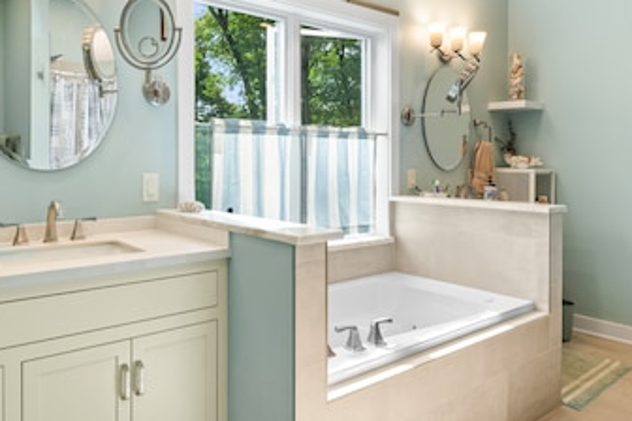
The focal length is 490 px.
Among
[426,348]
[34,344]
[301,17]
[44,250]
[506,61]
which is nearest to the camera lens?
[34,344]

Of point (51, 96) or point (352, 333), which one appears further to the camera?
point (352, 333)

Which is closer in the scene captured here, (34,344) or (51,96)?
(34,344)

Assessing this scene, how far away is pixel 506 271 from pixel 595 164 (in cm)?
160

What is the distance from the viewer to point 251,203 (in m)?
2.64

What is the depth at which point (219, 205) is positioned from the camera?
2470 millimetres

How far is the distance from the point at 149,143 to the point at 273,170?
32.3 inches

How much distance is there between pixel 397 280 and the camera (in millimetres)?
3184

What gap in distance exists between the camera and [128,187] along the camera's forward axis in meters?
2.05

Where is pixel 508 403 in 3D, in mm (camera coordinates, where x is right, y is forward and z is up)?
(845, 2525, -853)

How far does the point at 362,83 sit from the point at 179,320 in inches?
84.7

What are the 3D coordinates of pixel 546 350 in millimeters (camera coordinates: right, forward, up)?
(1110, 2748, -668)

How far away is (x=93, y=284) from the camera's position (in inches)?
57.2

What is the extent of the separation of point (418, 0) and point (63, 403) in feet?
10.3

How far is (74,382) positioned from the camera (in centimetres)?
145

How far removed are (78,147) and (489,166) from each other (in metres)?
3.02

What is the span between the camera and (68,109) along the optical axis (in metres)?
1.84

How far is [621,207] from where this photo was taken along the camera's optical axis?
151 inches

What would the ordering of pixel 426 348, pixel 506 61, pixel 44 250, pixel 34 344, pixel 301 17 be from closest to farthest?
pixel 34 344 < pixel 44 250 < pixel 426 348 < pixel 301 17 < pixel 506 61

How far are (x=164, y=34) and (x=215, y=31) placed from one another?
1.39ft

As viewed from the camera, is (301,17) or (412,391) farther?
(301,17)

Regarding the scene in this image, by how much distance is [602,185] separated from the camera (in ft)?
12.8

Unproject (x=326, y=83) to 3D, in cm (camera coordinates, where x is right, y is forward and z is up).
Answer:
(5, 302, 80)
